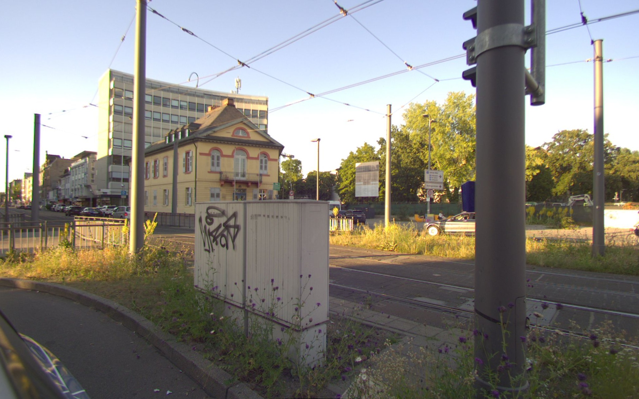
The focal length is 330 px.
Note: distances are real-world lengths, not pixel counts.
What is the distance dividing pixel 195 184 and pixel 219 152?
14.8 ft

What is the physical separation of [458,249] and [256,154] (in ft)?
102

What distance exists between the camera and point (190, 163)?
123 ft

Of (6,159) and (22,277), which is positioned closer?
(22,277)

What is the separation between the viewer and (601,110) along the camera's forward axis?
9707 millimetres

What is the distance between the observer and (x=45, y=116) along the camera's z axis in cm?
1814

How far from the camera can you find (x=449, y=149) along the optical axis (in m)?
53.9

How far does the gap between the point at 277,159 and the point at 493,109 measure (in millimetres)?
39456

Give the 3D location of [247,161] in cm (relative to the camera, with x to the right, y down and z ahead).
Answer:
(-786, -427, 3908)

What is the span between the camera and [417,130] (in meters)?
62.3

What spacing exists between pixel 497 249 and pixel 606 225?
1274 inches

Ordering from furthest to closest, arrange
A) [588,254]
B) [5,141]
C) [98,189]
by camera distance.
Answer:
[98,189]
[5,141]
[588,254]

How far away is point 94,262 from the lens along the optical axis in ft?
22.7

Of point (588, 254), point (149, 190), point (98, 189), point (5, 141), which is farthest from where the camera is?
point (98, 189)

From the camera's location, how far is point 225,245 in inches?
503

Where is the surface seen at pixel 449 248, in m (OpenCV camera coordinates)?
(4.80, 1.75, 11.82)

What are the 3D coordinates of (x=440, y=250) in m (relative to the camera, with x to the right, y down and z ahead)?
(4.13, 1.68, 10.92)

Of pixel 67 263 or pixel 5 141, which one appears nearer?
pixel 67 263

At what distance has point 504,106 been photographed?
1.86 metres

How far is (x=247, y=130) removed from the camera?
39.1 metres

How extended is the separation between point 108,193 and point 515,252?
69.2 meters

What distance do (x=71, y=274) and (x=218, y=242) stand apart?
726 cm

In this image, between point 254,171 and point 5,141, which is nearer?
point 5,141
